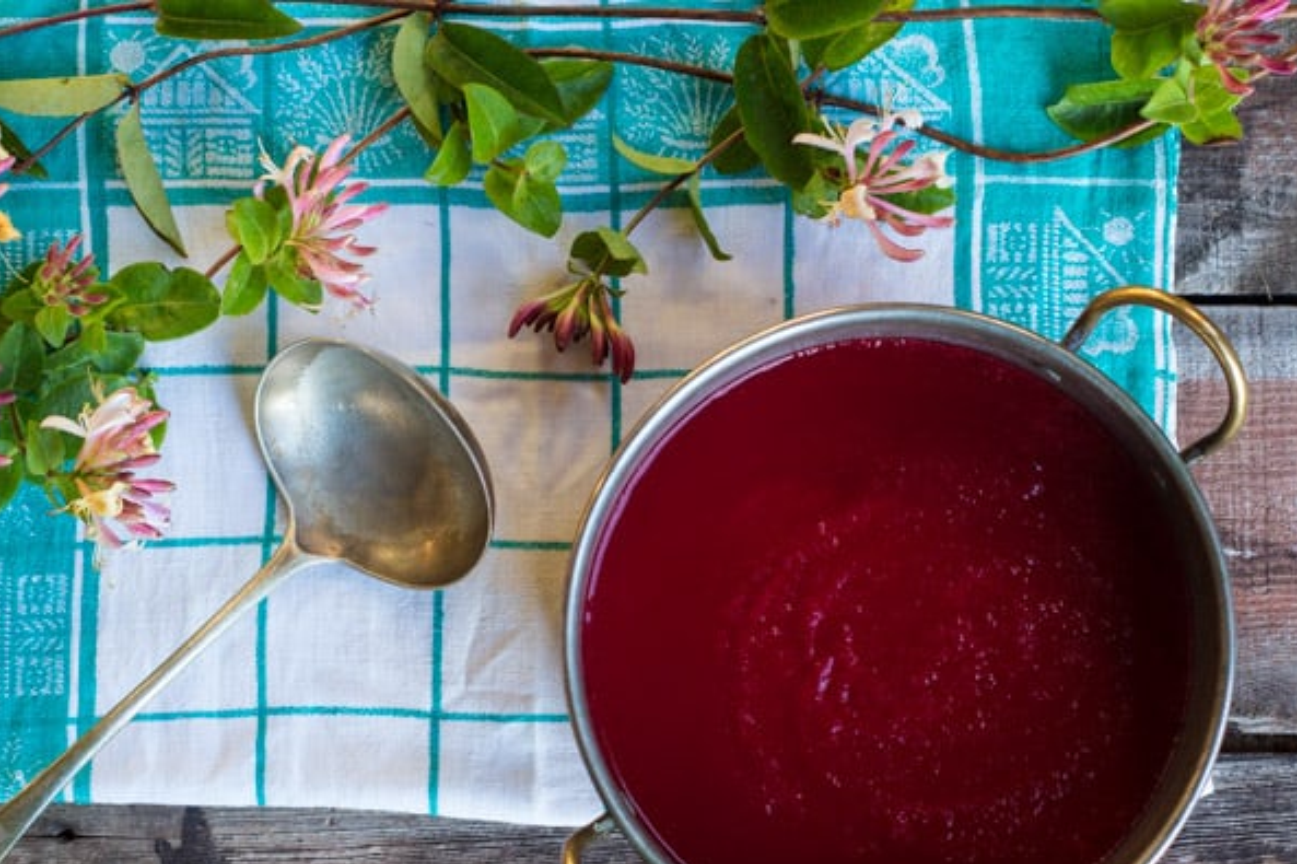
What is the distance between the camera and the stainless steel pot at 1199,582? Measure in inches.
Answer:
28.0 inches or so.
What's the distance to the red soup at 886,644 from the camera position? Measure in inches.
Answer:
Depth: 28.0 inches.
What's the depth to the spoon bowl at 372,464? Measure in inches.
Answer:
About 29.9 inches from the camera.
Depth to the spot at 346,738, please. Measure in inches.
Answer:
30.2 inches or so.
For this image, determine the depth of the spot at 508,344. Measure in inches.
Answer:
Estimated at 30.2 inches.
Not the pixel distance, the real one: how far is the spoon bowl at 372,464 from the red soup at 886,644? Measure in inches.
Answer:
Around 7.6 inches, point to point.
